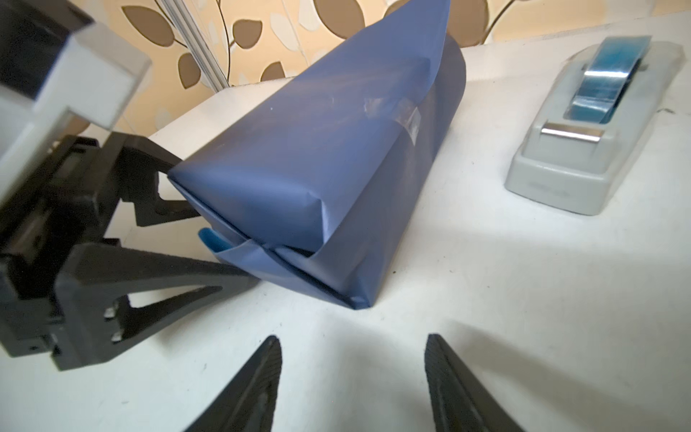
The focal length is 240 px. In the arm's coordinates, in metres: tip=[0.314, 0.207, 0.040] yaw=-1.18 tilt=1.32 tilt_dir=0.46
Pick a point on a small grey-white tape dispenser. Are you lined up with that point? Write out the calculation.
Small grey-white tape dispenser: at (572, 174)
Where the gripper would land if lowered straight down: (370, 376)
Offset right in the image ≈ 0.126 m
Offset up in the image ≈ 0.074 m
Image right, in the arm's axes = (cos(yaw), sin(yaw)) = (cos(-1.18), sin(-1.18)) = (0.381, -0.925)
Image up, in the arm's axes = (-sin(yaw), cos(yaw)) = (0.925, 0.381)
Move = offset right × image right + offset up × image up = 0.126 × (0.381, -0.925) + 0.074 × (0.925, 0.381) = (0.116, -0.088) m
Goal = tip + move = (0.314, 0.207) + (0.116, -0.088) = (0.430, 0.119) m
Distance to move = √(0.116² + (-0.088)²) = 0.146 m
Lined up (within 0.02 m)? 0.146 ≥ 0.02, so no
